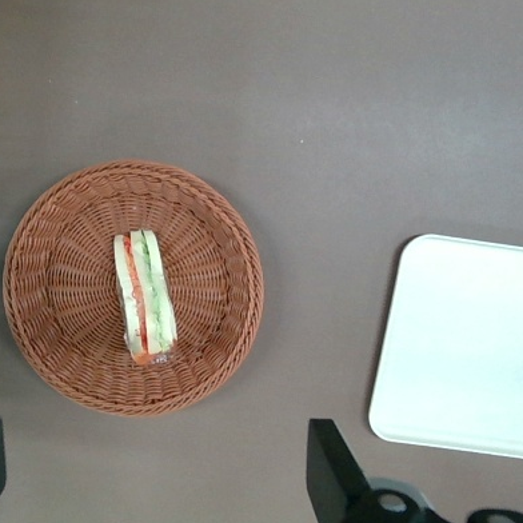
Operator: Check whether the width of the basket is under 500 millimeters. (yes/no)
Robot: Yes.
